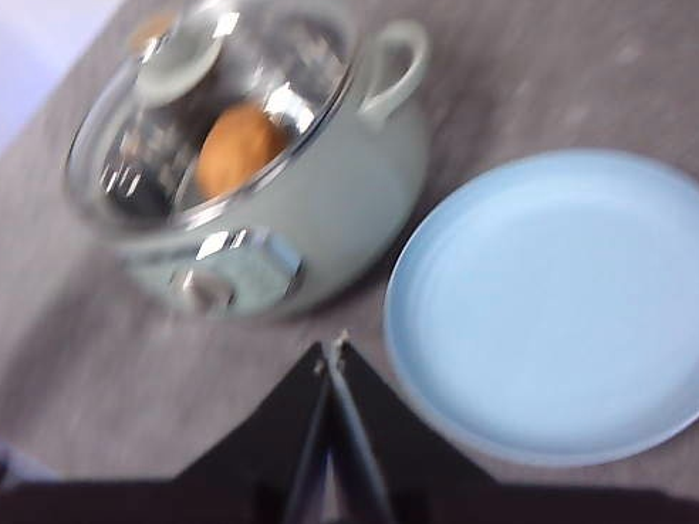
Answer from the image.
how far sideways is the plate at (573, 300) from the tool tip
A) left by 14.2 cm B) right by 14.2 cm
B
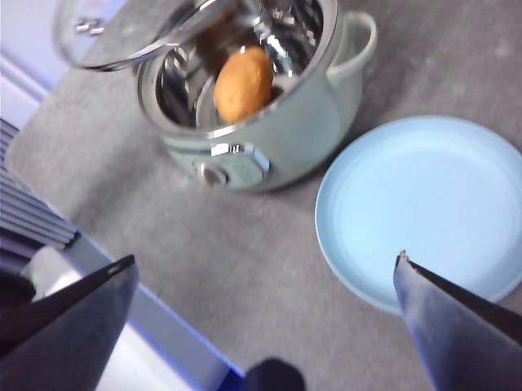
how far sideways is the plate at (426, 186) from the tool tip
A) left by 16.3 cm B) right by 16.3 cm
B
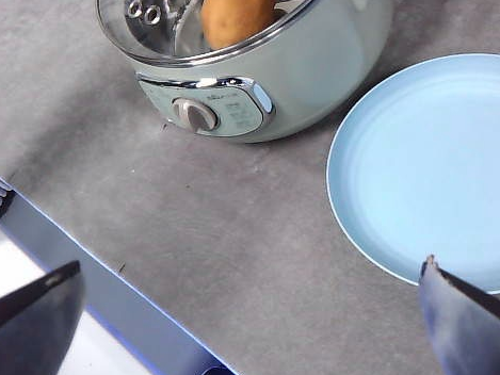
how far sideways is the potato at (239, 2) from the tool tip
Left by 1.1 cm.
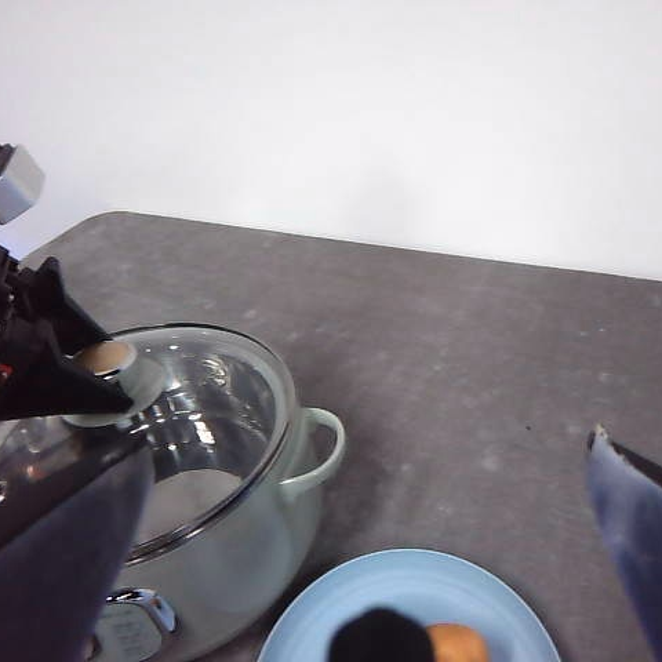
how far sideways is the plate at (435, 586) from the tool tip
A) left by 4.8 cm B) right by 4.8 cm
B
